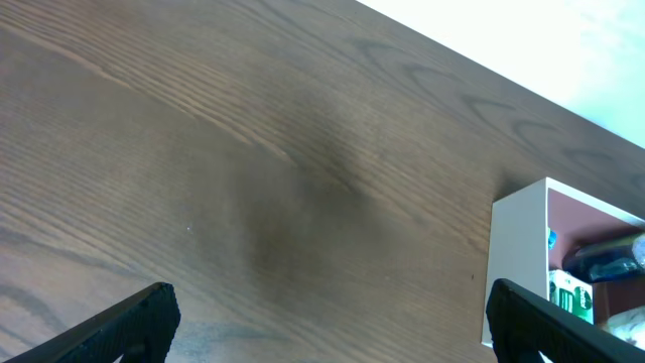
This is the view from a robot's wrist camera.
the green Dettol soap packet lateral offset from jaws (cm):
right: 30.0
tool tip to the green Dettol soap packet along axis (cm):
22.8
